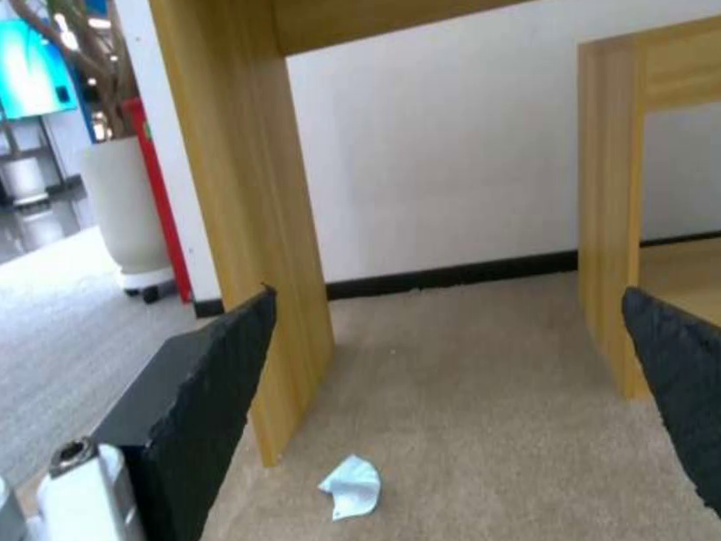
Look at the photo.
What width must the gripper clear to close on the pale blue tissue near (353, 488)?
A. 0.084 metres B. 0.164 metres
A
